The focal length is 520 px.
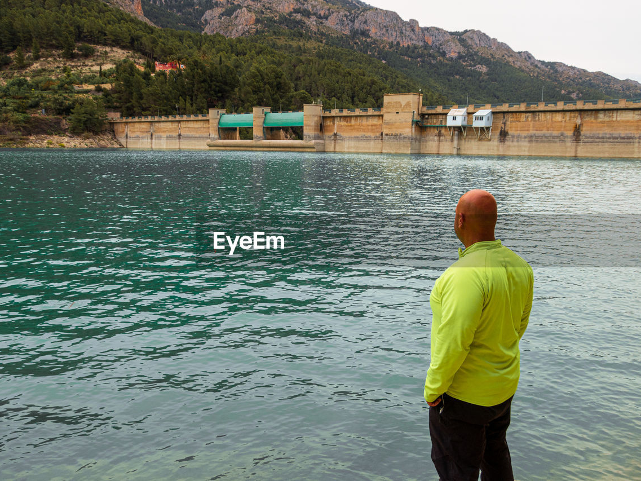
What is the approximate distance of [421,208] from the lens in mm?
26485

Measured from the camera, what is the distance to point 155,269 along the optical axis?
14201mm

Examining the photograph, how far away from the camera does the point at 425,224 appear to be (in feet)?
71.5

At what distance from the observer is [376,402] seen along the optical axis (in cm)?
700

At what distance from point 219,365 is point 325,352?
1771mm

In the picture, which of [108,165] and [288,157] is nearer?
[108,165]

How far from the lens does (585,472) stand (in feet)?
17.9

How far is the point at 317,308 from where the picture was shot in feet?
36.2

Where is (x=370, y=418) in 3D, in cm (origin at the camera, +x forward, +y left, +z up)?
(658, -63, -224)

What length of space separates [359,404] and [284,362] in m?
1.74

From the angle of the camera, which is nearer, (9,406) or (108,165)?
(9,406)

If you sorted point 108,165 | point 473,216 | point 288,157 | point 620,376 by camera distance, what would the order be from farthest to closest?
point 288,157 > point 108,165 > point 620,376 > point 473,216

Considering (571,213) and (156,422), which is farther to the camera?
(571,213)

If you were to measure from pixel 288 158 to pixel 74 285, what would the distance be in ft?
218

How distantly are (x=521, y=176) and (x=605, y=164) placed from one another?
22860 mm

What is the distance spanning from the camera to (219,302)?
1141 cm

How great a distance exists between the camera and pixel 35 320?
10.0m

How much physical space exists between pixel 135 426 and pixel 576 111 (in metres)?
82.8

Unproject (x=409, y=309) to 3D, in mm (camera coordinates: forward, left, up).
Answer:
(11040, -1869, -1454)

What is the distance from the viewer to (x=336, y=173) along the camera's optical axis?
48068 millimetres

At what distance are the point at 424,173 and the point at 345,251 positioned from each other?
33961 millimetres

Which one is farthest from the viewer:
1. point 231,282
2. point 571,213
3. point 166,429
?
point 571,213

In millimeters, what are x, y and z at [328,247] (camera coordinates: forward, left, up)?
(17345, -261, -225)
